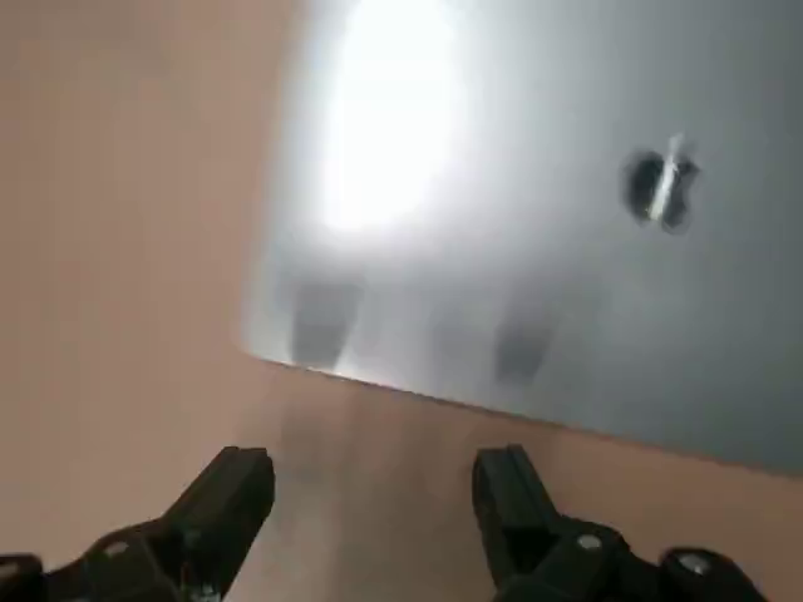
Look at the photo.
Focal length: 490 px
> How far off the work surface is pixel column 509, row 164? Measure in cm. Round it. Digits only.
0
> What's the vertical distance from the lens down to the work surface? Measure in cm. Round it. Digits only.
21
